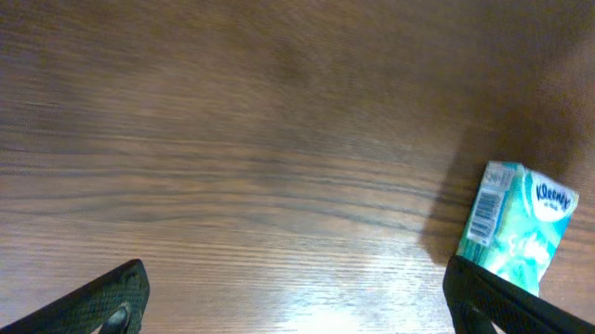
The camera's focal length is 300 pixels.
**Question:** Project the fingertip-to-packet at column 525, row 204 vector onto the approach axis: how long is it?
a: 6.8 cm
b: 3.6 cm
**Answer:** a

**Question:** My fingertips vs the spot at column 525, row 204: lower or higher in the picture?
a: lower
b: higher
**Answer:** a

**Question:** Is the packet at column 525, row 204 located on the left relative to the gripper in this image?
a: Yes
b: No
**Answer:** b

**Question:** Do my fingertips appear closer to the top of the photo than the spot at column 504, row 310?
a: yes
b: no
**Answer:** a

